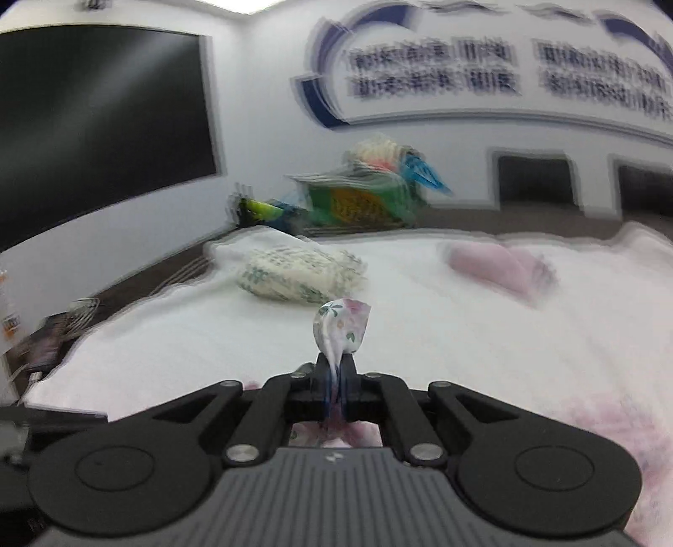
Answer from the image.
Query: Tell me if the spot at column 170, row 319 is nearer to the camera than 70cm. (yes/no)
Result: Yes
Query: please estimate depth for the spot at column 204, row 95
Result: The depth is 213cm.
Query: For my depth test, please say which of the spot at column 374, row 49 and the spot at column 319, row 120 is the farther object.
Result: The spot at column 319, row 120, by depth.
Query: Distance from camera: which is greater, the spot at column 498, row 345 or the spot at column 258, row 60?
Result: It would be the spot at column 258, row 60.
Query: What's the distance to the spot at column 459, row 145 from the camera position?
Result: Roughly 224cm from the viewpoint.
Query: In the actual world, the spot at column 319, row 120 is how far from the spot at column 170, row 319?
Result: Close to 262cm.
